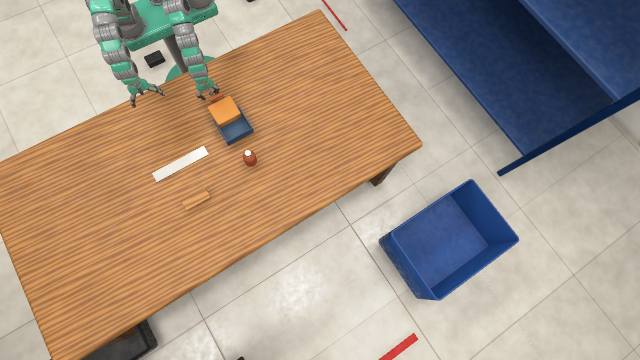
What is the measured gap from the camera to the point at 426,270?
2.536 meters

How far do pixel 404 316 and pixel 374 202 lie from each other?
0.830m

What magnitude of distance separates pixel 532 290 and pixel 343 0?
2865mm

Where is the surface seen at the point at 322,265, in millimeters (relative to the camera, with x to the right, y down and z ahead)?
(18, 612, 2513)

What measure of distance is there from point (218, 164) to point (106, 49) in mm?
714

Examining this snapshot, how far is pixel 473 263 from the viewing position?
95.21 inches

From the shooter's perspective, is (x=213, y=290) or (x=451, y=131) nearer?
(x=213, y=290)

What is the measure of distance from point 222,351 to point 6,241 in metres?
1.354

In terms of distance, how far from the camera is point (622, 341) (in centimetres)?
248.0

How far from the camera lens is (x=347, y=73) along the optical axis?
6.850 feet

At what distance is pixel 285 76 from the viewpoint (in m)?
2.057

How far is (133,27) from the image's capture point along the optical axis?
6.308 ft

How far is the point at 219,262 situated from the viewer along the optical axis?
1727mm

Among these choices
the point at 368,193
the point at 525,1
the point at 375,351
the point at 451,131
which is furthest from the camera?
the point at 451,131

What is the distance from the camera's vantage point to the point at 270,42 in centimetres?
212.0

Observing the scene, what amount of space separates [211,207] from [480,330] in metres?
2.010

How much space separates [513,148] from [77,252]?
10.045ft

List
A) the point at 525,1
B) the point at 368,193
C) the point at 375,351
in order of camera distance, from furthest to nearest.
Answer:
the point at 368,193, the point at 375,351, the point at 525,1

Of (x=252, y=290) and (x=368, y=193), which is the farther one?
(x=368, y=193)

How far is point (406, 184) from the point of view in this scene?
273.1 centimetres

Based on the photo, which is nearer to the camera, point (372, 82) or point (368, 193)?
point (372, 82)

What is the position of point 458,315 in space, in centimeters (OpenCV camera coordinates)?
(97.3, 95.2, 246.7)

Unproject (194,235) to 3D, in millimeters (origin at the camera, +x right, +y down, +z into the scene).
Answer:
(-628, 278, 1758)
